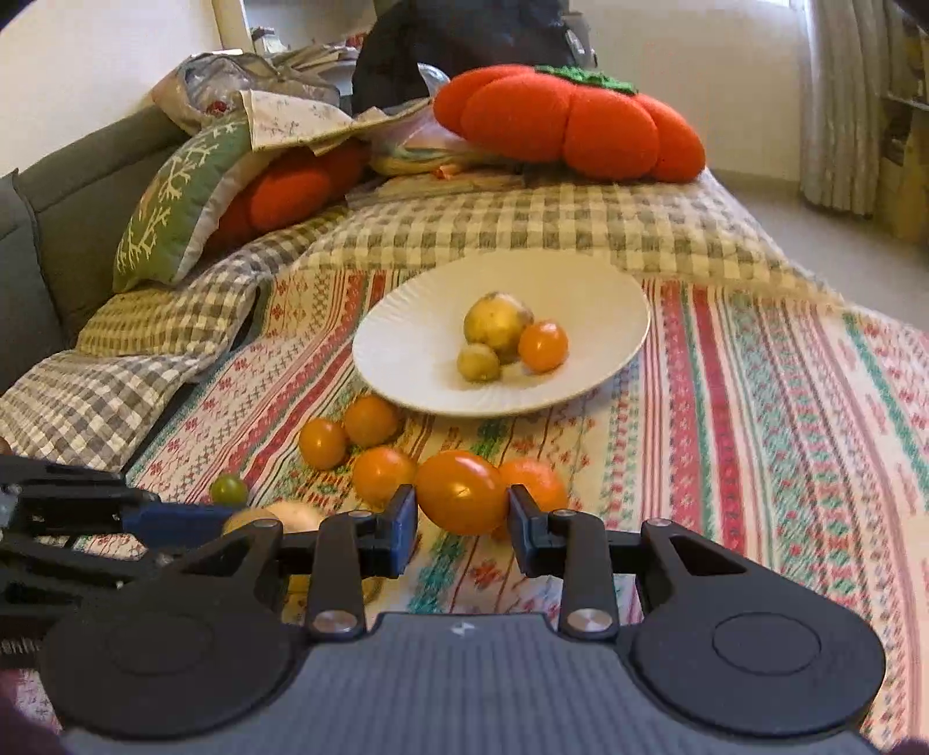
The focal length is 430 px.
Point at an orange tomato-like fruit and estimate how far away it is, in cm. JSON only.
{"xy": [459, 491], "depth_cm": 13.6}
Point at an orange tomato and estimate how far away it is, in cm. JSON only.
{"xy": [543, 342], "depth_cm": 27.6}
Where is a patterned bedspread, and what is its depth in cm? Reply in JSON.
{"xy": [766, 420], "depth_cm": 23.7}
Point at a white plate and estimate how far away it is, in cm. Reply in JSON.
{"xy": [407, 342], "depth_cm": 33.3}
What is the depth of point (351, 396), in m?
0.332
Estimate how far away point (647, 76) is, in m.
1.528
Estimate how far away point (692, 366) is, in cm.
28.7
